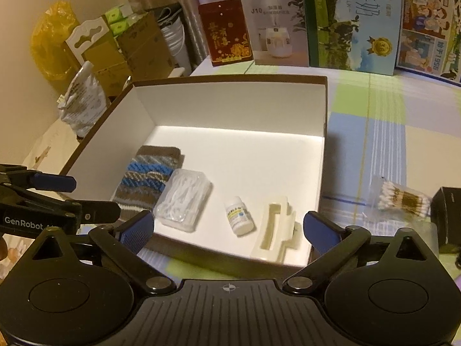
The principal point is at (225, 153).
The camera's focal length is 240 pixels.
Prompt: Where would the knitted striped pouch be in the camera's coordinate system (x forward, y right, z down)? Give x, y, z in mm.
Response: (357, -122, 39)

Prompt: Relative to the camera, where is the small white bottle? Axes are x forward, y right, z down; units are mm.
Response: (294, 16, 74)

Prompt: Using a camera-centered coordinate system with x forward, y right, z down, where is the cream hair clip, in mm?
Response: (282, 59, 94)

